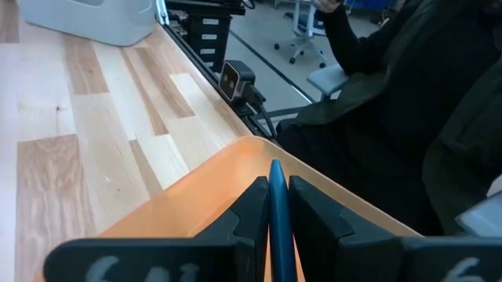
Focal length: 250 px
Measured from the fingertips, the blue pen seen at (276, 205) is 1.7 centimetres away.
